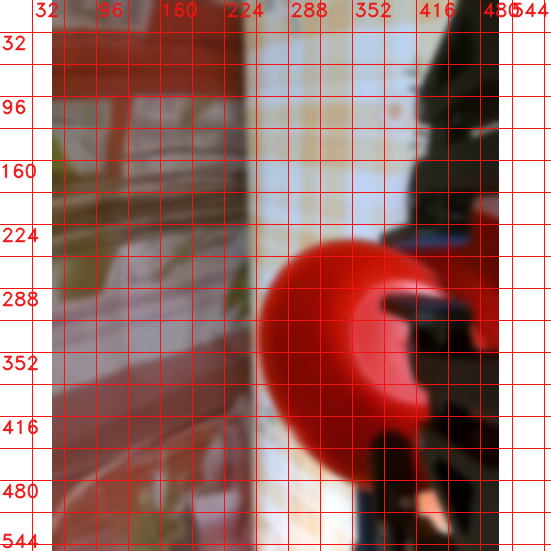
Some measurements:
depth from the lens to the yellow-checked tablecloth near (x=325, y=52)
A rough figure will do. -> 302 mm
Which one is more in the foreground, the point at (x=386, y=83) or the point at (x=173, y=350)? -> the point at (x=386, y=83)
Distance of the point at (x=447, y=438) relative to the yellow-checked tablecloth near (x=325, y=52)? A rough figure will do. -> 308 mm
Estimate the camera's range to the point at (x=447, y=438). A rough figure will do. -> 74 mm
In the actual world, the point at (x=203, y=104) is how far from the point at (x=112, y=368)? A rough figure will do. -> 300 mm
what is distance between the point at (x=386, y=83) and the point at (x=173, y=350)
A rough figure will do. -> 376 mm
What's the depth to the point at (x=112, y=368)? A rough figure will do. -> 443 mm
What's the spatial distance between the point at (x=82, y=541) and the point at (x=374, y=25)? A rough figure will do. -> 664 mm
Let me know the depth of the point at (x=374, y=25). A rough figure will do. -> 262 mm
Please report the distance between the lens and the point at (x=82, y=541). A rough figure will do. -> 452 mm
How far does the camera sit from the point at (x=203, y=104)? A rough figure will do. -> 406 mm
